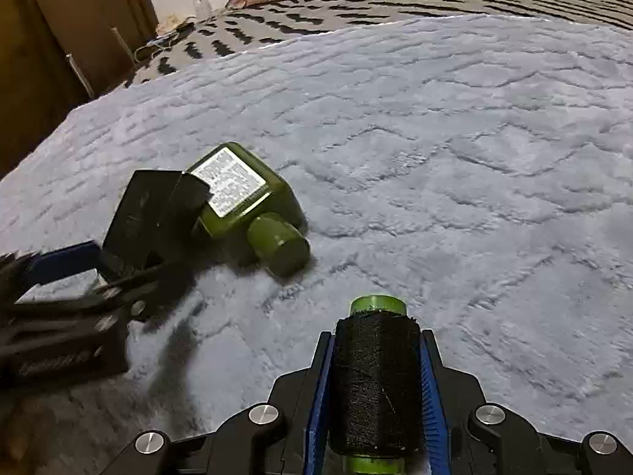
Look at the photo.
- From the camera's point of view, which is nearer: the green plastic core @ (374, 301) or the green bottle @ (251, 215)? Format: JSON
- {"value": "green plastic core"}
